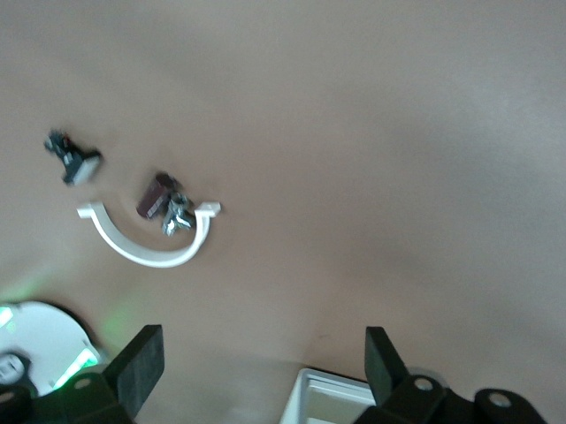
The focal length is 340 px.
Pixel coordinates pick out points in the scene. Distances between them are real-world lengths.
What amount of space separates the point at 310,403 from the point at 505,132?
47.4cm

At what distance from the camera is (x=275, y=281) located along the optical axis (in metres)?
0.503

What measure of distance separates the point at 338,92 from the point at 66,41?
1.004 feet

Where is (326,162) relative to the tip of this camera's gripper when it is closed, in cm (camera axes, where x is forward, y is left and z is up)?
(24.1, -5.9, 12.5)

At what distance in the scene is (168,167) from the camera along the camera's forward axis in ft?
1.430

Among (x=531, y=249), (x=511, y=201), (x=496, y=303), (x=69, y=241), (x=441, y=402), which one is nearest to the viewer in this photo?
(x=441, y=402)

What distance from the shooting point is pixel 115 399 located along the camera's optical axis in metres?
0.102

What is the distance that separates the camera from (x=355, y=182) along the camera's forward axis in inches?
16.21

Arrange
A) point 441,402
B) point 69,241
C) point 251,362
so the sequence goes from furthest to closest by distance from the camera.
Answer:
point 251,362, point 69,241, point 441,402

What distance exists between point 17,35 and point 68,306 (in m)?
0.423

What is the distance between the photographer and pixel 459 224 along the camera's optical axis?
16.53 inches

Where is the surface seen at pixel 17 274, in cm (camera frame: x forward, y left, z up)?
(57.0, 45.1, -9.8)

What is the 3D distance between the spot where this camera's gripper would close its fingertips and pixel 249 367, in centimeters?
49.3

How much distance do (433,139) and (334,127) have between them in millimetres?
109

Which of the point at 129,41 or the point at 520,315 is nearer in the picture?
the point at 129,41

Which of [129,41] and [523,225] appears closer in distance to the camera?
[129,41]

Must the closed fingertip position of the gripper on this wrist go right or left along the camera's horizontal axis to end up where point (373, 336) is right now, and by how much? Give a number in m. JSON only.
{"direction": "right", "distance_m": 0.046}

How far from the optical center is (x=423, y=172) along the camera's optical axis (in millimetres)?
395

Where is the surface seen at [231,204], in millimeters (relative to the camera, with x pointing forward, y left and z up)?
(450, 71, 15)

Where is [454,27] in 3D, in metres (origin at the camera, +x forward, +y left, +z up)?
(0.323, -0.160, 0.179)

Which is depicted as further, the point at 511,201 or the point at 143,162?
the point at 143,162

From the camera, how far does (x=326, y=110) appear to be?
376 millimetres

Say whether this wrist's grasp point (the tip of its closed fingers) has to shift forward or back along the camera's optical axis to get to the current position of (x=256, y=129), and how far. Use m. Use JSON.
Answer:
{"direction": "forward", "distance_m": 0.232}

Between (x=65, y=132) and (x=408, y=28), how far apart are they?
41.8 centimetres

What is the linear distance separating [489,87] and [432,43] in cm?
7.4

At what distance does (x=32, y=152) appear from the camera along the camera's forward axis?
45.2 cm

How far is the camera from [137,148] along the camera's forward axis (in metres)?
0.429
